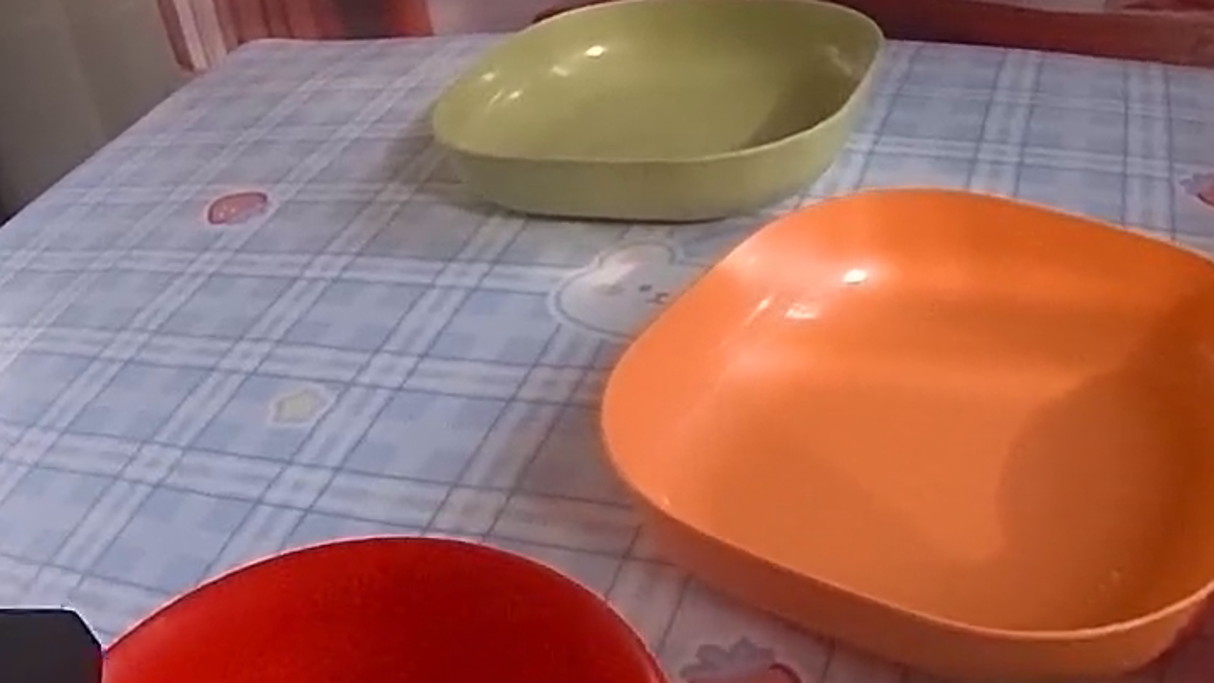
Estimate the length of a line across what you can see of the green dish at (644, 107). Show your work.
Actual size ≈ 14.9 cm
Opposite edges: (434, 108), (857, 108)
Size in pixels = 857 - 434 = 423 px
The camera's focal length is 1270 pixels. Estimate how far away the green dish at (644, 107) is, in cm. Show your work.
Distance from the camera = focal length * actual size / size in pixels = 1270 * 14.9 / 423 = 44.7 cm
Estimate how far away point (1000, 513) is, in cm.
28.0
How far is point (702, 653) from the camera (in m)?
0.265
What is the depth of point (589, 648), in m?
0.203
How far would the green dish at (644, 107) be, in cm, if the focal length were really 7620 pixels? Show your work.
Distance from the camera = focal length * actual size / size in pixels = 7620 * 14.9 / 423 = 268.4 cm
